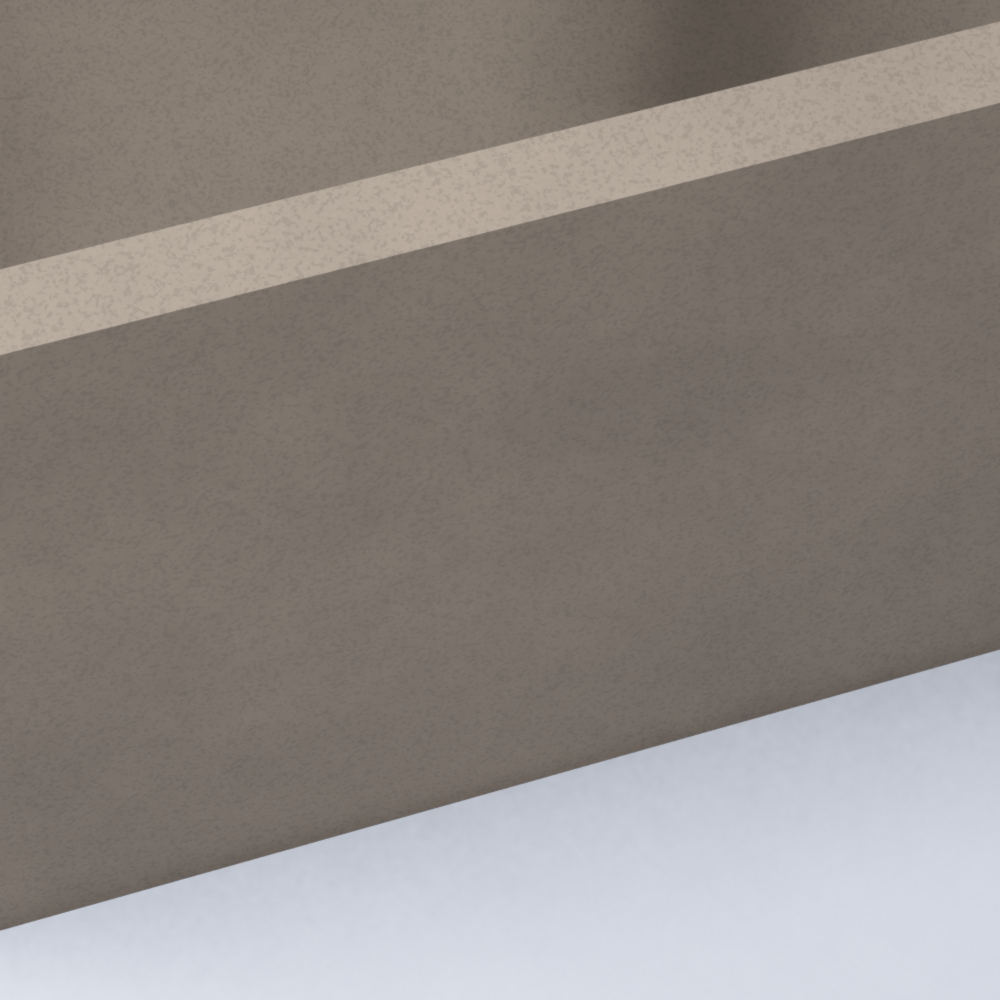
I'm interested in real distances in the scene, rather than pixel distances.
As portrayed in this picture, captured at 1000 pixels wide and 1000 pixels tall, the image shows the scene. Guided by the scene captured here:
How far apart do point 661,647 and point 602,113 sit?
142 mm

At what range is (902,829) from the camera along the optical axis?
719mm

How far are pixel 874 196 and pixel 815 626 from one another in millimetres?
126

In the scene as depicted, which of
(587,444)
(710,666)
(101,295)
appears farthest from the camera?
(710,666)

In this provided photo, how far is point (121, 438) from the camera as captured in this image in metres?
0.588

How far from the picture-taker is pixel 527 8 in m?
0.809

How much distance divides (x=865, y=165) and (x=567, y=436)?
0.067 m

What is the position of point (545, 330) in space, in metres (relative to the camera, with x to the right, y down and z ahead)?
(0.007, -0.025, 0.601)

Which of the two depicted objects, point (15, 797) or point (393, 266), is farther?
point (15, 797)

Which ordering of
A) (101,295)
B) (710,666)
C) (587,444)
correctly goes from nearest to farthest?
(101,295) < (587,444) < (710,666)

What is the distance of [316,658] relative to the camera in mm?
660

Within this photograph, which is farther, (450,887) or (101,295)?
(450,887)

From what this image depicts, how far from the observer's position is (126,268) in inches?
22.40

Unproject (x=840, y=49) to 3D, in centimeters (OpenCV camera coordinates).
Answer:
(6.7, -8.8, 80.7)

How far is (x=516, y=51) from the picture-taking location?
803 millimetres

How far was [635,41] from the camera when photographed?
80.6cm

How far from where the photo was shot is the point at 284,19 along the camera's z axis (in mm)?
805

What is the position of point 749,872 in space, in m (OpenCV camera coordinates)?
(0.043, 0.064, 0.714)

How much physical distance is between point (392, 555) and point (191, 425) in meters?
0.060

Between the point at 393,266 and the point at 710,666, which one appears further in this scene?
the point at 710,666

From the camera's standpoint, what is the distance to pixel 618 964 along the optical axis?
703mm

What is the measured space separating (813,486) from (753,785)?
0.253ft

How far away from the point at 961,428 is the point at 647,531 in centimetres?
5.4
